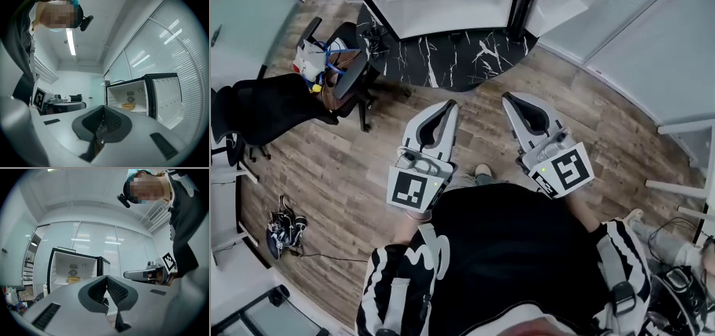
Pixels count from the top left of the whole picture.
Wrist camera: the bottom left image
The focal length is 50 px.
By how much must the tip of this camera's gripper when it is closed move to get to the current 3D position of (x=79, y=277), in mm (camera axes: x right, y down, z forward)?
(-286, 218, 341)

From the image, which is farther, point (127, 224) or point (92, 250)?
point (127, 224)

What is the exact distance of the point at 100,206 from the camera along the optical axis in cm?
167.2

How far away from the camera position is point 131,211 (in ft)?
5.553

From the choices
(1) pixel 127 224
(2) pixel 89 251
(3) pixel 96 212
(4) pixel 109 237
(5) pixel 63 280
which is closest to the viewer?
(5) pixel 63 280

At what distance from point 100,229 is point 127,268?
1.212 m

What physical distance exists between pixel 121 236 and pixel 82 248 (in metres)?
1.106

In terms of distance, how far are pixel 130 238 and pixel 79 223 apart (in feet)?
5.344

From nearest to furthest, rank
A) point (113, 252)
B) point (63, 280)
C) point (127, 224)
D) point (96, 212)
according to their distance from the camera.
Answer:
point (63, 280) → point (113, 252) → point (96, 212) → point (127, 224)

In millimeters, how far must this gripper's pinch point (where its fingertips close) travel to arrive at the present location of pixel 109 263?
684

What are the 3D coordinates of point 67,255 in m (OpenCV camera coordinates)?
(-0.313, 0.028, 0.343)

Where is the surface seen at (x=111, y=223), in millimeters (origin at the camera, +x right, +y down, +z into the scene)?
(190, -899, 1431)

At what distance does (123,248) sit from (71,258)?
115.3 cm

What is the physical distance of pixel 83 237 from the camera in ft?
3.586

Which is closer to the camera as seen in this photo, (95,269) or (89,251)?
(95,269)

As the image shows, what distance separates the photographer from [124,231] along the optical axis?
148.3 centimetres

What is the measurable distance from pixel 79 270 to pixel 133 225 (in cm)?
233.4

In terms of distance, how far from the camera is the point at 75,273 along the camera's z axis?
0.489 metres

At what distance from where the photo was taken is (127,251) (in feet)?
4.055

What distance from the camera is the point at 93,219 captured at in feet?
4.398

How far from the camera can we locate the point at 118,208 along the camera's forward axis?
166.9cm

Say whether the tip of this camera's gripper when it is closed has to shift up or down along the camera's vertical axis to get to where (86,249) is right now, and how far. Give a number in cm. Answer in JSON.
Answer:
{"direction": "up", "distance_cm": 10.7}

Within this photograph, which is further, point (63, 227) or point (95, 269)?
point (63, 227)

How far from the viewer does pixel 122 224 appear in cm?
154.3

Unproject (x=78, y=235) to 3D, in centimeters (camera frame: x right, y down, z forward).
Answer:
(-66.4, -40.4, 107.8)

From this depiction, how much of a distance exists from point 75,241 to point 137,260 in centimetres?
169.2

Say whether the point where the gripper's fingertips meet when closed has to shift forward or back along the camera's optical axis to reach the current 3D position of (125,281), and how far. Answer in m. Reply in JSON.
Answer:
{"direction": "back", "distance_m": 0.034}
